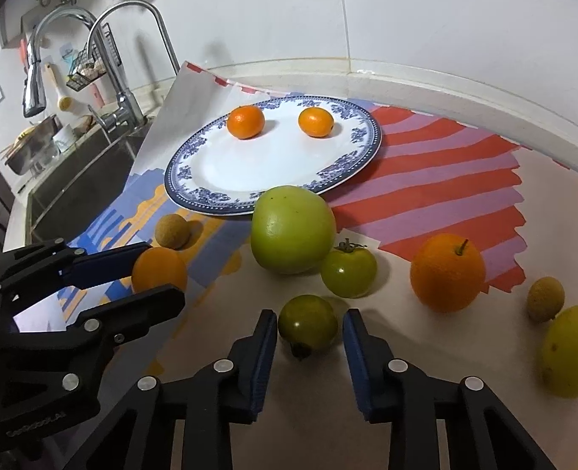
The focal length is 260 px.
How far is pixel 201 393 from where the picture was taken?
6.3 centimetres

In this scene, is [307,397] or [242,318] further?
[242,318]

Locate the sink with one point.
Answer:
[73,192]

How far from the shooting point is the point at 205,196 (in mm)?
207

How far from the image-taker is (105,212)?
25.5cm

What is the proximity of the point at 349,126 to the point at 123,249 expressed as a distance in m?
0.223

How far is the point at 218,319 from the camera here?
0.474 feet

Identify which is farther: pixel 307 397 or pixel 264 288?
pixel 264 288

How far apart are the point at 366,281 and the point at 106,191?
42.6 centimetres

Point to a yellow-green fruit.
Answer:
(577, 353)

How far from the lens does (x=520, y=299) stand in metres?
0.107

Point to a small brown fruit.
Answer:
[546,299]

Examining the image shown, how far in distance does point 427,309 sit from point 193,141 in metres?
0.291

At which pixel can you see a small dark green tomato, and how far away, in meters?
[308,326], 0.110 meters

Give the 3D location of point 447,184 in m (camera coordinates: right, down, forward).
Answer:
(0.125, -0.042, 0.178)

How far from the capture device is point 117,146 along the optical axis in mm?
489

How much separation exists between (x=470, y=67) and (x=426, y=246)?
0.223 metres

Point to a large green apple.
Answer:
[292, 230]

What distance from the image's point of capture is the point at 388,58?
230mm

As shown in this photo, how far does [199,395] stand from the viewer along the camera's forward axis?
62 mm

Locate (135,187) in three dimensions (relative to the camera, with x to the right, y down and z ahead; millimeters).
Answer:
(-188, -60, 276)

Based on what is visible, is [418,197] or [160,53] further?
[160,53]
